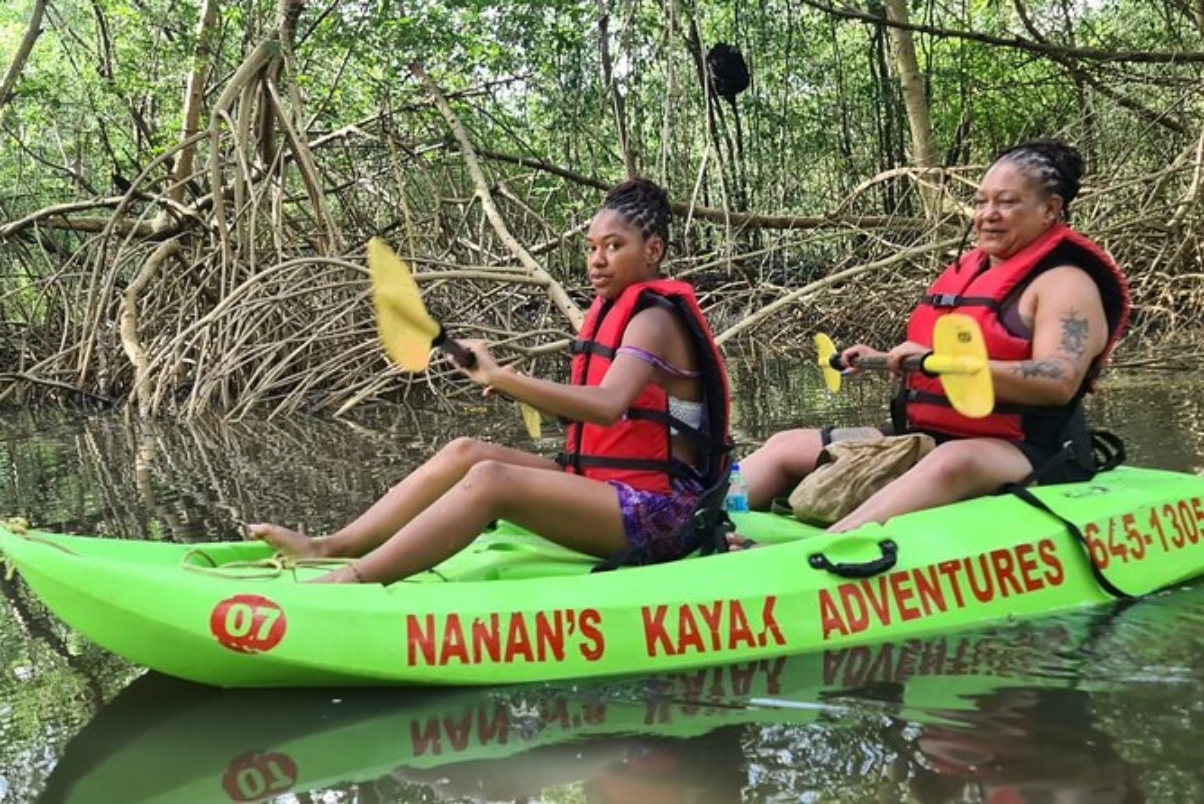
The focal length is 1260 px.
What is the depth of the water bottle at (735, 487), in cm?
306.0
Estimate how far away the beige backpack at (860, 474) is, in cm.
286.7
